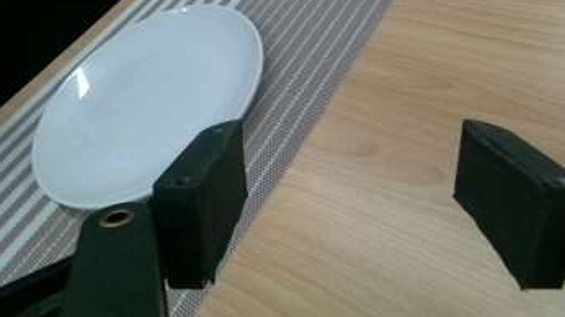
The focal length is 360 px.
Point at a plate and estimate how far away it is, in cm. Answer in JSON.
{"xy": [169, 79], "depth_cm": 31.2}
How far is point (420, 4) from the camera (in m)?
0.28
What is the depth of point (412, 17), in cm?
27.7
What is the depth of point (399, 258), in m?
0.18
